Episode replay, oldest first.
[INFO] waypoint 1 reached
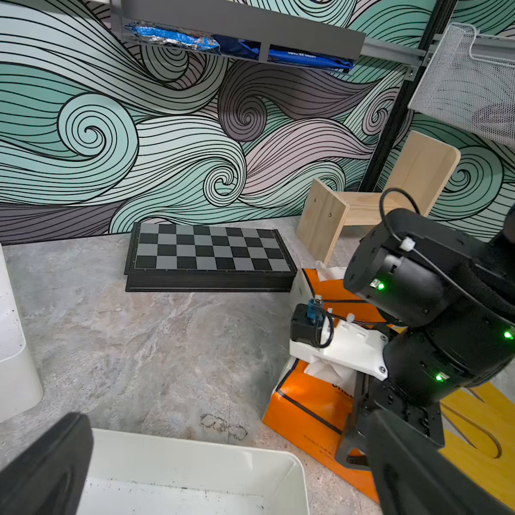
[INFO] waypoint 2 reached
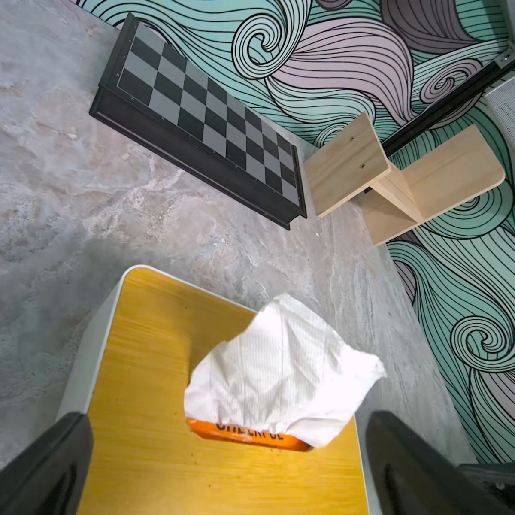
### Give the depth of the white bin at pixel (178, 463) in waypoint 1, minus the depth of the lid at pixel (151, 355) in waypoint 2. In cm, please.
11.0 centimetres.

